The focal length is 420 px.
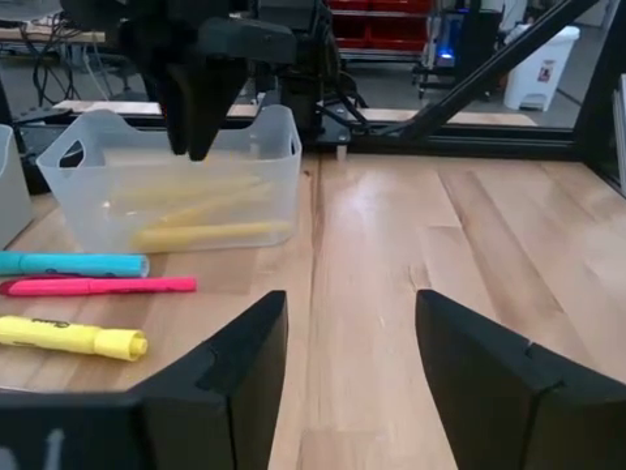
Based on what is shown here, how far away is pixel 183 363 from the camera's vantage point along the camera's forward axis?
6.7 cm

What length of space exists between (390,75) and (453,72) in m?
0.64

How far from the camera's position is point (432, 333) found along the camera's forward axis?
3.70 inches

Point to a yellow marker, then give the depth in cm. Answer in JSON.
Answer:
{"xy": [46, 334], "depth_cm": 25.6}

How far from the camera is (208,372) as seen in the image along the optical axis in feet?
0.21

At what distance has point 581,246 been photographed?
37.4 centimetres

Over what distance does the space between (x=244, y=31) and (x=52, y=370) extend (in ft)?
0.75

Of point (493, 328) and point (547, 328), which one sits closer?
point (493, 328)

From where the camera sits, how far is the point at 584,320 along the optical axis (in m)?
0.29

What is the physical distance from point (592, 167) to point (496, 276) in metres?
0.29

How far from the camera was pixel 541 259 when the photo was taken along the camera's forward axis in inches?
14.01

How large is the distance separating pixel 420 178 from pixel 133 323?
1.092ft

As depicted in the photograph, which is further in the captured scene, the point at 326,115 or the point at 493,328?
the point at 326,115

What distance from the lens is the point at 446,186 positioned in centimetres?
46.3

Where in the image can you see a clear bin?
(171, 184)

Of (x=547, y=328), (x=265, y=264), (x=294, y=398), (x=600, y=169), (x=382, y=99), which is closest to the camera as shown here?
(x=294, y=398)

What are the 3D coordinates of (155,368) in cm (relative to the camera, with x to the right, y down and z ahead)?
(-9.5, 8.1, 25.3)

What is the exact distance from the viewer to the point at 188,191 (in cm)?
32.8

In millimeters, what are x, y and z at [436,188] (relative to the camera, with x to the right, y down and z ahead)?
(134, -50, 459)
